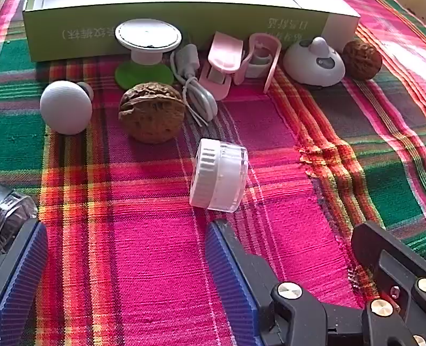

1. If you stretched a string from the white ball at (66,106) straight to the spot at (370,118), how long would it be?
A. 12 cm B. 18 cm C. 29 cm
B.
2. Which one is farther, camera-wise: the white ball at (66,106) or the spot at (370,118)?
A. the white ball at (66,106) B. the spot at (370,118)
B.
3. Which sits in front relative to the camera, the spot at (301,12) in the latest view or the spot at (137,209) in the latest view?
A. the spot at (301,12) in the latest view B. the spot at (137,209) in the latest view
B.
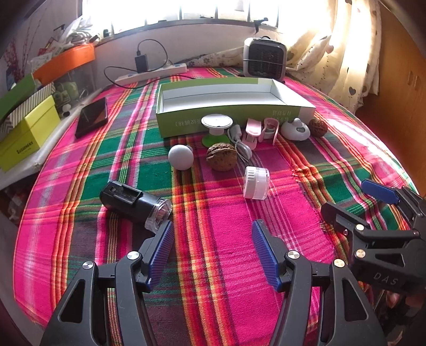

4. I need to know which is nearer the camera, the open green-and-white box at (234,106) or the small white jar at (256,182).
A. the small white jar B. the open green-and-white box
A.
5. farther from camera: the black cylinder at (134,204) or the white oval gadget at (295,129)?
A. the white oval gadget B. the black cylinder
A.
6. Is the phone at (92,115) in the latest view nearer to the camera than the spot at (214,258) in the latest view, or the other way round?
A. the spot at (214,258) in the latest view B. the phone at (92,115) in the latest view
A.
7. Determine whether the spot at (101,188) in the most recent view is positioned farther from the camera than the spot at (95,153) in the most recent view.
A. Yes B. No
B.
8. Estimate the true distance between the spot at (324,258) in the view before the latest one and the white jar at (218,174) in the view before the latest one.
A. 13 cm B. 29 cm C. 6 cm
C.
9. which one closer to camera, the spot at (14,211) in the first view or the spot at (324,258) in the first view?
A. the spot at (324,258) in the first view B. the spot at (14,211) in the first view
B.
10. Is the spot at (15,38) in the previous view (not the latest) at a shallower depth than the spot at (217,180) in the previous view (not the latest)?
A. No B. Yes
A.
